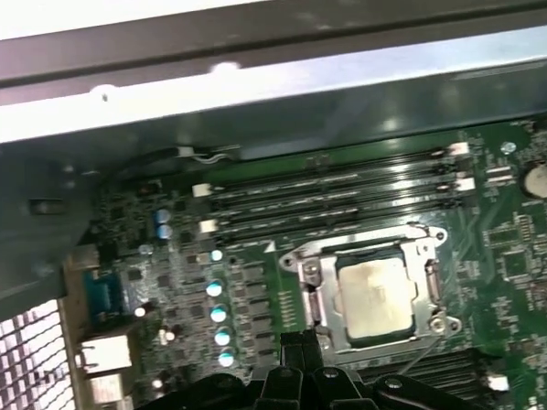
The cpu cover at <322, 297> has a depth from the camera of 8.3 inches.
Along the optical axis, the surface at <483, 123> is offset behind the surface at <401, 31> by 5.7 inches.
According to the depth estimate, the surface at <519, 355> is 8.7 inches from the camera.
